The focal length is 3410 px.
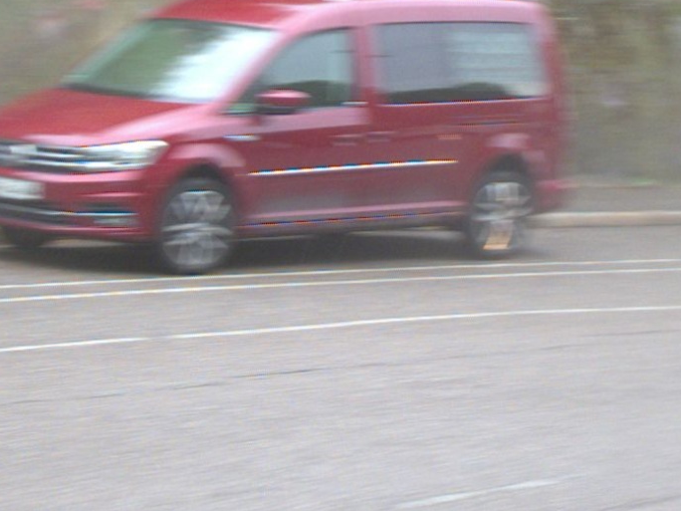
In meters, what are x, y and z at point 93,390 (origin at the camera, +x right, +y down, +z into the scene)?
(-1.17, 0.63, 16.08)

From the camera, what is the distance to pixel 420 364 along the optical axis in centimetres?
1787

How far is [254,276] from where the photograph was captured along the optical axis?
71.7 feet

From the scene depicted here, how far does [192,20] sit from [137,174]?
204 centimetres

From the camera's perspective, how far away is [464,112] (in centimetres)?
2344

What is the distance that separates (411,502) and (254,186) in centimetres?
914

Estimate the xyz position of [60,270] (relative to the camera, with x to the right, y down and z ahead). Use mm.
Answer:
(-1766, 92, 21480)

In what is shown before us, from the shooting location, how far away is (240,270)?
22139 mm

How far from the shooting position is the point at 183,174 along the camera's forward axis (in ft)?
70.6

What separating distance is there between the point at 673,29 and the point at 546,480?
16.8 metres

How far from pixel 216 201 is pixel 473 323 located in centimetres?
250

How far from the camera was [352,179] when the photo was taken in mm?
22528

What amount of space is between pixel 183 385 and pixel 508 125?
304 inches

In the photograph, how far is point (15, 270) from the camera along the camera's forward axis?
70.0 ft

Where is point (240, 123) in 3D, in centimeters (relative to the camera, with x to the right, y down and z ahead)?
(-64, -84, 2186)

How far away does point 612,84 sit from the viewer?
29.9 metres

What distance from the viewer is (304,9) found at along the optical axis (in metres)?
23.0
